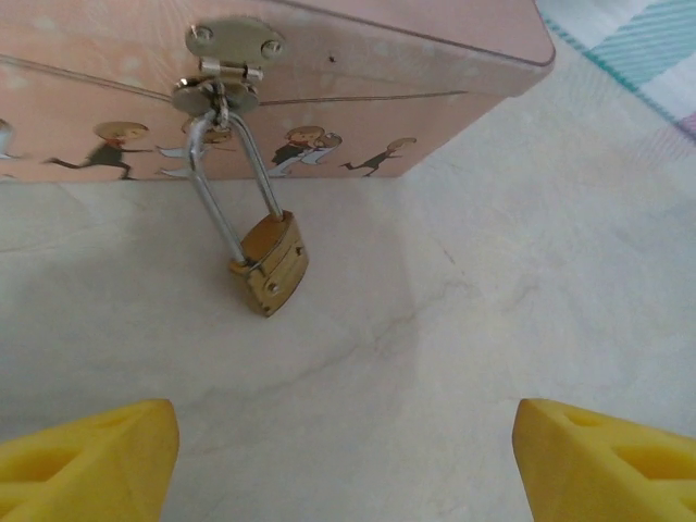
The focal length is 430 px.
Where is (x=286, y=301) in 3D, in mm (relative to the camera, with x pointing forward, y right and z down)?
(157, -20, 14)

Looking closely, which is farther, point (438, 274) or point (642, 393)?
point (642, 393)

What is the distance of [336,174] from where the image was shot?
0.625ft

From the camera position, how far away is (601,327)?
0.887 ft

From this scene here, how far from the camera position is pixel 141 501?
0.078 meters

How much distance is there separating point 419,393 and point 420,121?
0.112m

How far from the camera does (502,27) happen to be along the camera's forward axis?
138 mm

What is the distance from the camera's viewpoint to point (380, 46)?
110mm

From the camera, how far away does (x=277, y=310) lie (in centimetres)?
16.2

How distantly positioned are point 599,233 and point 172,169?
0.292 meters

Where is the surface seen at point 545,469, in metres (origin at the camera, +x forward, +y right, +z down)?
(0.081, 0.039, 0.040)

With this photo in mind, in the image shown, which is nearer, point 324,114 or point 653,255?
point 324,114

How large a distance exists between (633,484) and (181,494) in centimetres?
11.9

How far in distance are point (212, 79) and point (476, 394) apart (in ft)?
0.565

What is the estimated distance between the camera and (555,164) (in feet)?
0.993

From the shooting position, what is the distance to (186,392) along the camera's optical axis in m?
0.137

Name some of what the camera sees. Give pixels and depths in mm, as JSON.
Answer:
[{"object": "padlock", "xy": [273, 264], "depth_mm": 143}, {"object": "pink box", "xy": [359, 65], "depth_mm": 116}]

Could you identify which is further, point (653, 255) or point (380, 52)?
point (653, 255)
